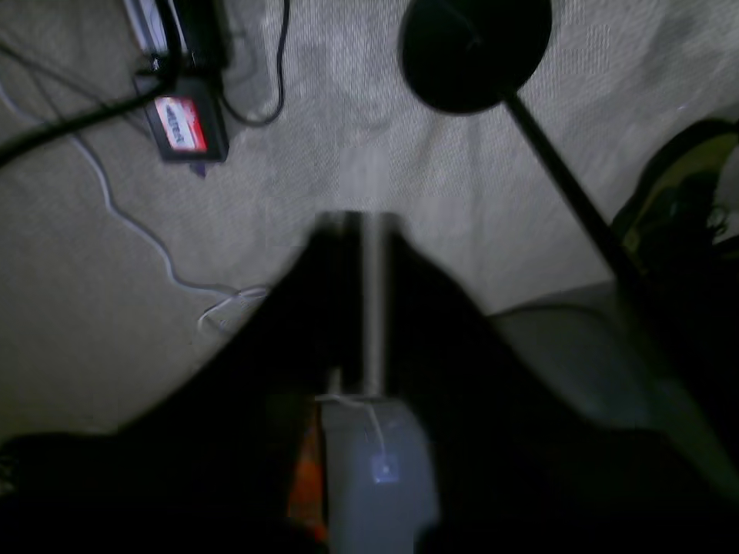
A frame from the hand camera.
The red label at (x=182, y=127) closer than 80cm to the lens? Yep
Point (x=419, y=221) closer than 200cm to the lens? Yep
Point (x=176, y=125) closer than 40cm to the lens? Nope
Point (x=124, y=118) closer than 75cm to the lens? Yep
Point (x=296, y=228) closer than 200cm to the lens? Yep
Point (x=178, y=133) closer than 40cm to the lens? Nope
